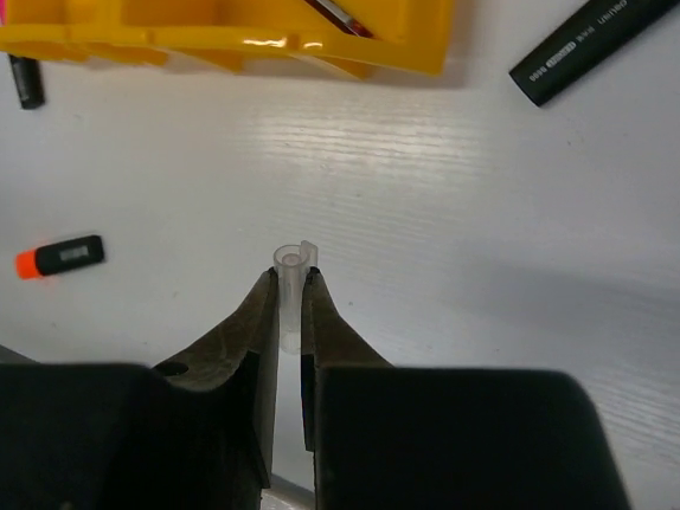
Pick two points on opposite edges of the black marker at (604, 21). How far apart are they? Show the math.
Actual span ~ 2.5 cm
Opposite edges: (587, 2), (624, 44)
Span in pixels = sqrt((624 - 587)**2 + (44 - 2)**2) = 56 px
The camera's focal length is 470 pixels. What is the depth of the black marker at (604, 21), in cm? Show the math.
Depth = focal length * actual span / span in pixels = 470 * 2.5 / 56 = 21.0 cm
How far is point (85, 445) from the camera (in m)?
0.031
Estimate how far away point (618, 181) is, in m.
0.219
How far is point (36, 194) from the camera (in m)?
0.429
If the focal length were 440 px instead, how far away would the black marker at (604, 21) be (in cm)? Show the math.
Depth = focal length * actual span / span in pixels = 440 * 2.5 / 56 = 19.6 cm
